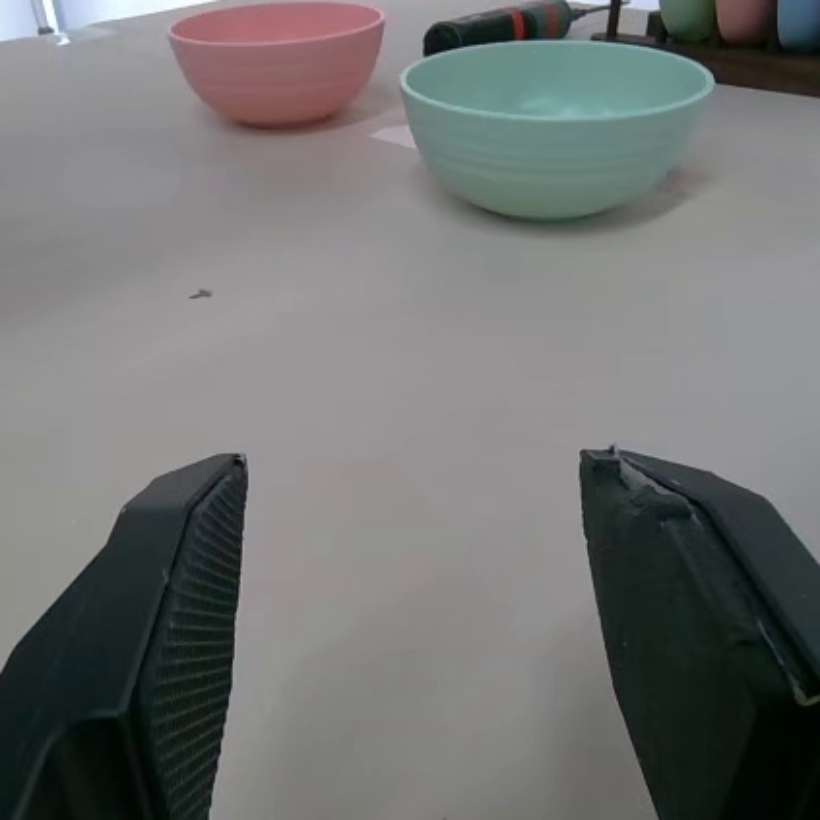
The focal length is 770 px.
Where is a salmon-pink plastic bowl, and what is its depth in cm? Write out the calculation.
Pixel: (285, 68)
Opposite edges: (181, 64), (373, 64)
Size in pixels = 373 - 181 = 192 px
Physical size: about 10.7 cm
Distance from the camera = focal length * physical size / size in pixels = 770 * 10.7 / 192 = 42.9 cm
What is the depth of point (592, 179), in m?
0.294
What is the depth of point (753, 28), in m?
0.492
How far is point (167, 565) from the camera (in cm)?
7.0
